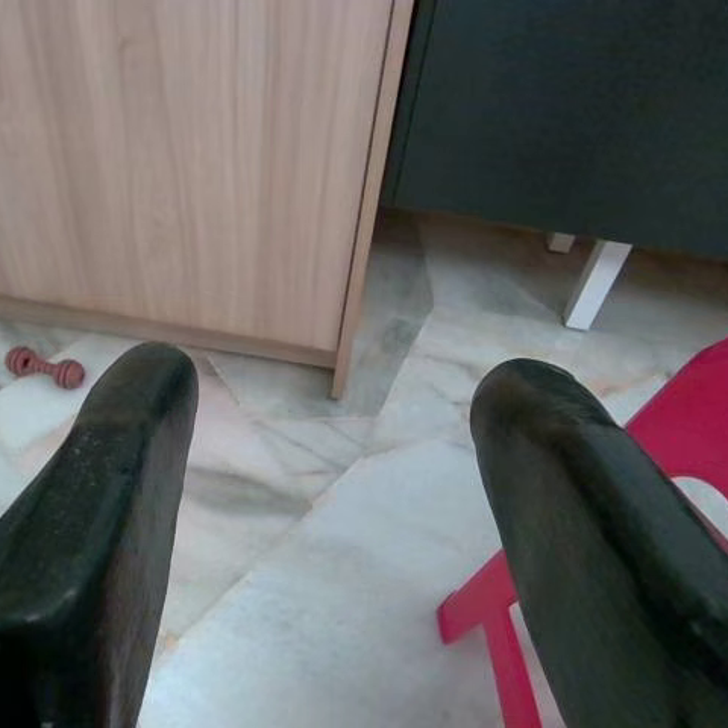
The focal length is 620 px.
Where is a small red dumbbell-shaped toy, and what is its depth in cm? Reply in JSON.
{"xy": [23, 363], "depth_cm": 83.6}
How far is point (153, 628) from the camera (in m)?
0.08
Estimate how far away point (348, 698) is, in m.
0.58
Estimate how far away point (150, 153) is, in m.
0.65
